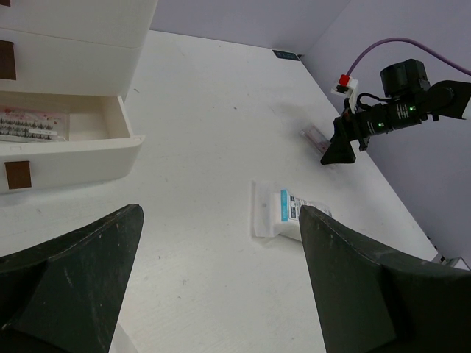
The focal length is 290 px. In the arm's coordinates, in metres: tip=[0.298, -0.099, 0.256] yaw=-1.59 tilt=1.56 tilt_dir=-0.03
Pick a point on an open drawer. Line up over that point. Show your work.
Open drawer: at (73, 147)
Going straight down, the gripper lands at: (121, 313)
Offset right in the picture ≈ -0.100 m
Offset up in the picture ≈ 0.138 m
Picture right, in the arm's axes = (cos(yaw), sin(yaw)) = (cos(-1.59), sin(-1.59)) = (-0.019, -1.000)
Picture up, in the arm's axes = (-sin(yaw), cos(yaw)) = (1.000, -0.019)
Move = offset right × picture right + offset up × picture up = -0.100 × (-0.019, -1.000) + 0.138 × (1.000, -0.019) = (0.140, 0.097) m
New position = tip + move = (0.298, -0.099) + (0.140, 0.097) = (0.438, -0.002) m
Distance to move = √(0.140² + 0.097²) = 0.170 m
Already lined up (within 0.02 m)? 0.170 ≥ 0.02, so no
